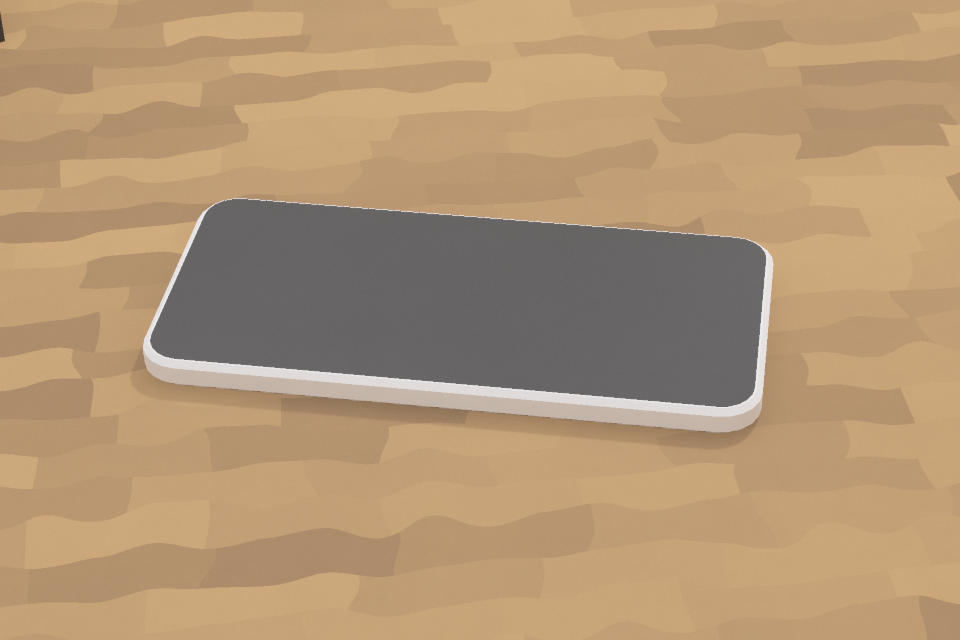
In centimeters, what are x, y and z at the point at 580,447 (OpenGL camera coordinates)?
(2.5, -3.2, -54.7)

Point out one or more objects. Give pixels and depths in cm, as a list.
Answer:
- phone (469, 314): 57.8 cm

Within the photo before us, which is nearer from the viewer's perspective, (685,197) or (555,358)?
(555,358)

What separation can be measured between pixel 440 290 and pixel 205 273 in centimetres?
6.4

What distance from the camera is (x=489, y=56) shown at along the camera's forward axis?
2.294ft

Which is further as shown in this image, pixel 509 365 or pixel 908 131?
pixel 908 131

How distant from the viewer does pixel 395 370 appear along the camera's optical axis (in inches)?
22.02

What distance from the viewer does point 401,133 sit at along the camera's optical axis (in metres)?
0.664

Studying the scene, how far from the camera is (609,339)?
56.8cm

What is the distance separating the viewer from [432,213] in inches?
24.23

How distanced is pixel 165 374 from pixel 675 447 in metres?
0.132

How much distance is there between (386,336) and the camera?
57.1cm

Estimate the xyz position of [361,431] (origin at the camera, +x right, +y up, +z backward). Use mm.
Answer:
(-30, -28, -553)

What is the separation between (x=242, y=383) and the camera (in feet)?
1.848

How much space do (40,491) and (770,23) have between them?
0.989 feet

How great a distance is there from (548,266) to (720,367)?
0.202 feet

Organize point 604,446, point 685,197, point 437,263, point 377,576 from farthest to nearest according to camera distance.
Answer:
point 685,197 > point 437,263 > point 604,446 > point 377,576

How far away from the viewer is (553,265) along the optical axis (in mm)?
595
